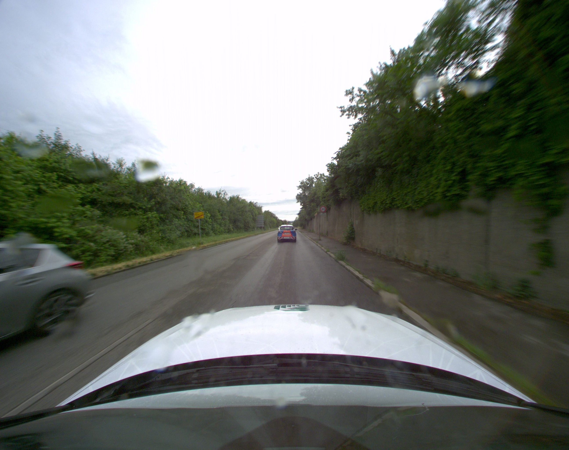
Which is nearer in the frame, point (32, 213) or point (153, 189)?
point (32, 213)

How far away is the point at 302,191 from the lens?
4808 centimetres

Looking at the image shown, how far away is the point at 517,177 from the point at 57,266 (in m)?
7.86

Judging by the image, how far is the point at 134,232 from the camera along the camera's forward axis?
1252cm

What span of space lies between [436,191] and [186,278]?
24.7 ft

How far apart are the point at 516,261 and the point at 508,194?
4.04 ft

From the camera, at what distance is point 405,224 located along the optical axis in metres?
7.84

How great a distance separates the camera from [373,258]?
8.56 m

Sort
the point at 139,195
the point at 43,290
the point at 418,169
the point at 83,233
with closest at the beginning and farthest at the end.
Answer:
the point at 43,290 → the point at 418,169 → the point at 83,233 → the point at 139,195

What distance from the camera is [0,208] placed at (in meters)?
7.87

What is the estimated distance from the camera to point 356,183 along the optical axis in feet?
40.3

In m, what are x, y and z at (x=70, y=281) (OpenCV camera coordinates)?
(-3.56, 0.92, 3.48)

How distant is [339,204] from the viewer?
62.4 ft

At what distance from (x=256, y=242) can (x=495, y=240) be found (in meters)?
16.0

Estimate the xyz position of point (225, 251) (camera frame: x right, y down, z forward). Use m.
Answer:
(-3.94, 1.71, 13.26)

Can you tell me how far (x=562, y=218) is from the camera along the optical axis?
328 cm

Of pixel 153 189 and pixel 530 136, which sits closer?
pixel 530 136

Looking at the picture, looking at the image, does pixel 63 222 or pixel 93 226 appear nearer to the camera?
pixel 63 222

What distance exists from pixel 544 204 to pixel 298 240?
54.8 feet

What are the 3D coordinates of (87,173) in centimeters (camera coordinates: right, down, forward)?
(-1577, -389, 1673)

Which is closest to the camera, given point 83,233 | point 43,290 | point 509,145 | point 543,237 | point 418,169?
point 43,290

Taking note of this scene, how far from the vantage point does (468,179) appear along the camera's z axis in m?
4.73

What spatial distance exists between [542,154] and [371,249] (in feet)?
25.9
